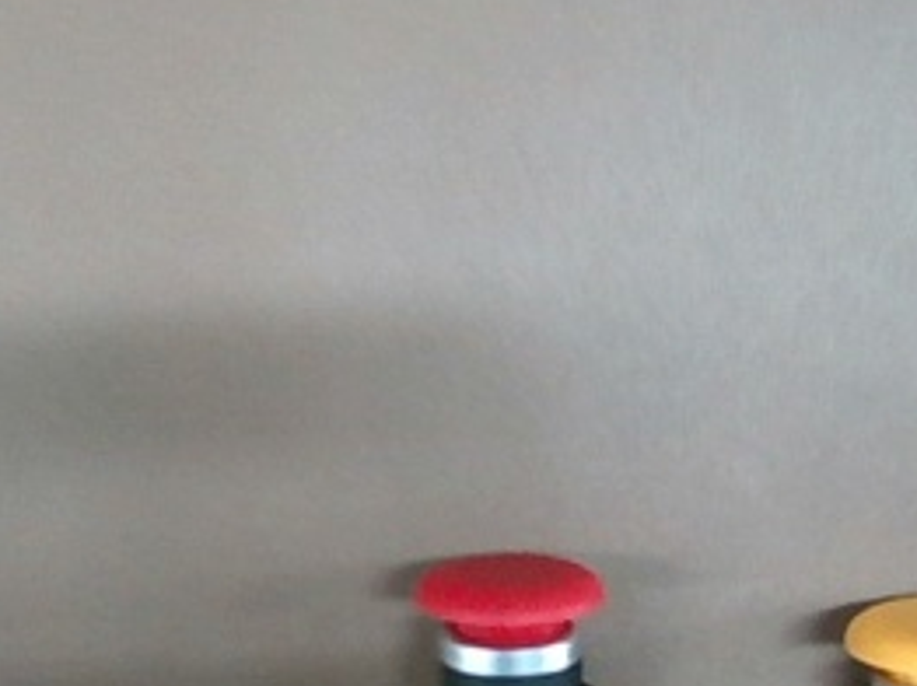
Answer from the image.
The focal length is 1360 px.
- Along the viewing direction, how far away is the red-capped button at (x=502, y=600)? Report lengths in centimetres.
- The depth is 26.8 centimetres.
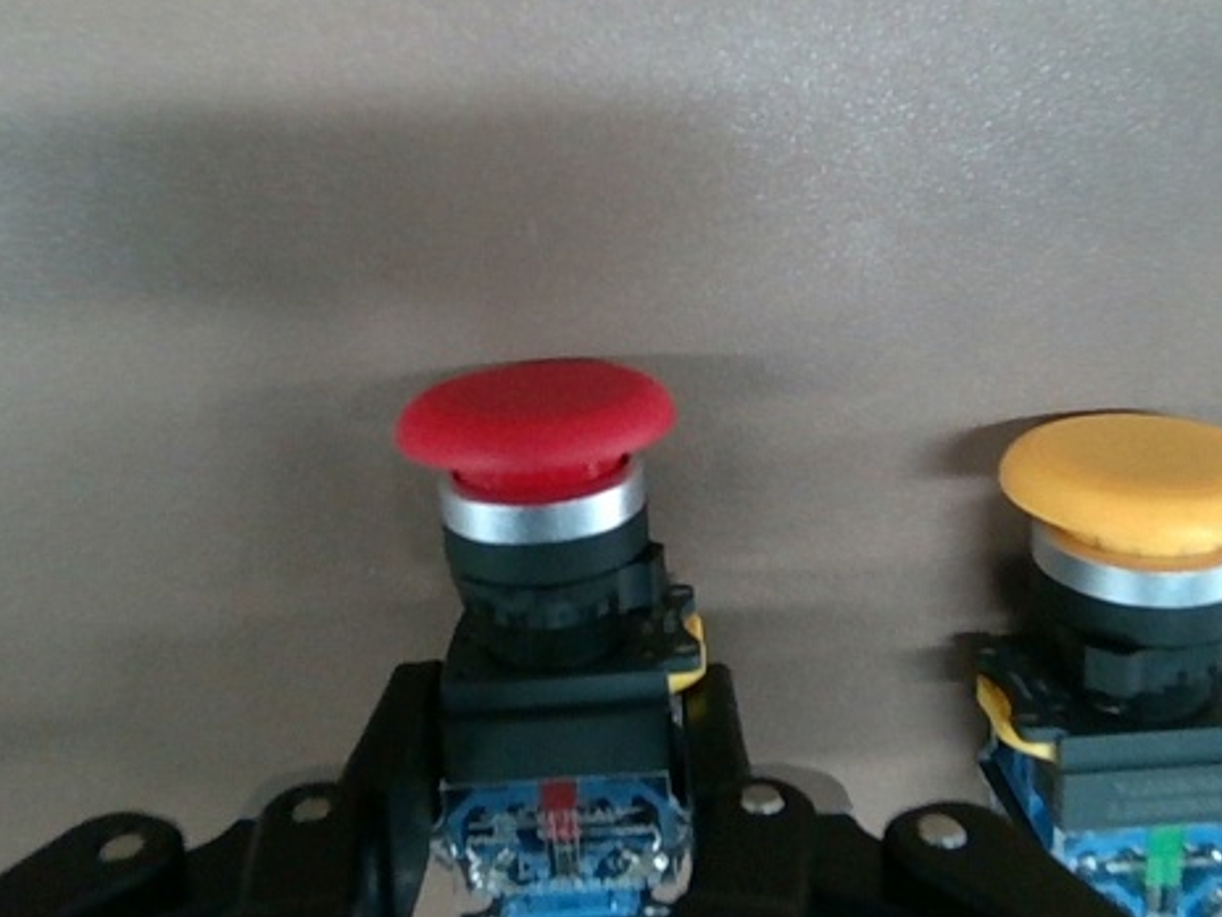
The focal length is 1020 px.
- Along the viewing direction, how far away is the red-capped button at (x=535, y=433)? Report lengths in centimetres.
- The depth is 13.2 centimetres.
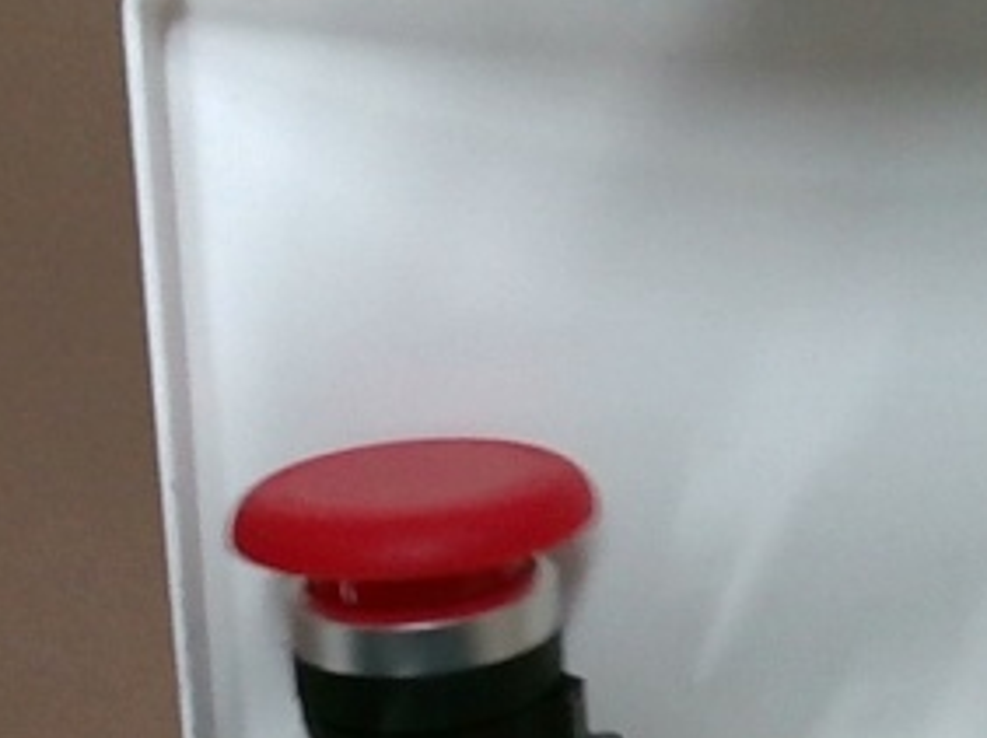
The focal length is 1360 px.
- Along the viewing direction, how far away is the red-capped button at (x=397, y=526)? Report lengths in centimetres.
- The depth is 13.3 centimetres.
